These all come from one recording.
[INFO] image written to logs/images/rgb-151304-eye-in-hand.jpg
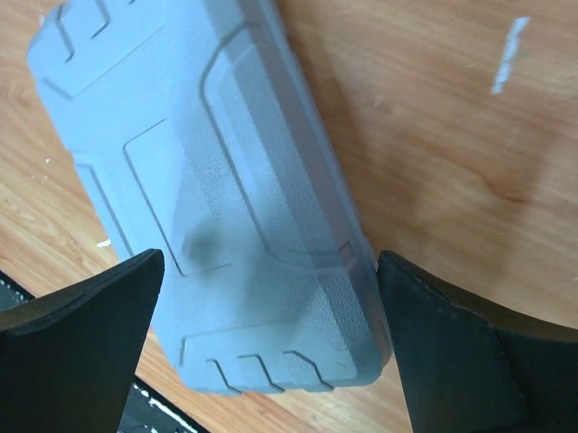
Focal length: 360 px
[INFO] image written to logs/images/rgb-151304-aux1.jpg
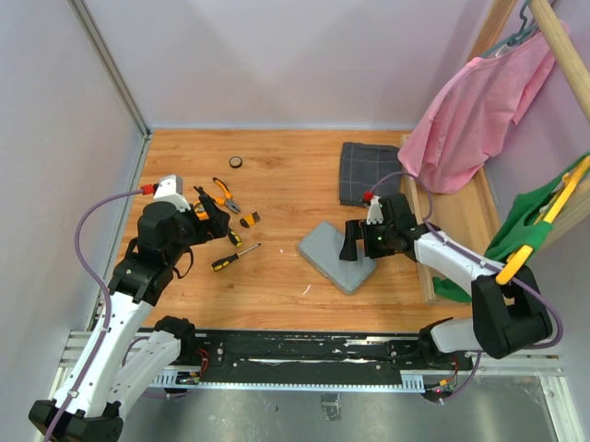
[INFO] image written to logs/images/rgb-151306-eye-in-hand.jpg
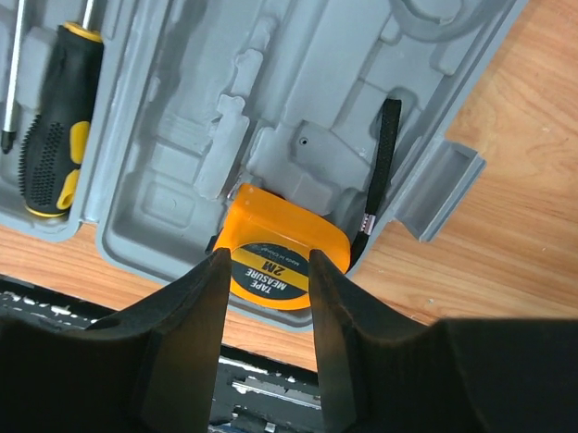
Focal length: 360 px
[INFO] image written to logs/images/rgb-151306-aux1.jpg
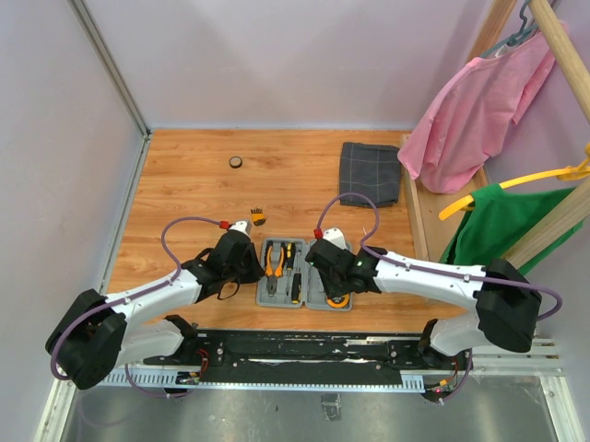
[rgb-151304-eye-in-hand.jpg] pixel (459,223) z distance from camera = 15.5 centimetres
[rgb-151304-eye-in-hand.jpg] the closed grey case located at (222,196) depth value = 14.0 centimetres
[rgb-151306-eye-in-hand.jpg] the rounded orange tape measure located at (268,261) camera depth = 16.4 centimetres
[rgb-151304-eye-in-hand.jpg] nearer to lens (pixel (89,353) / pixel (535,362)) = pixel (535,362)
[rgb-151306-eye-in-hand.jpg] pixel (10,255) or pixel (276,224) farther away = pixel (10,255)
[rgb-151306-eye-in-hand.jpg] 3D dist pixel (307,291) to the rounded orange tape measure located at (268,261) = 2.5 centimetres
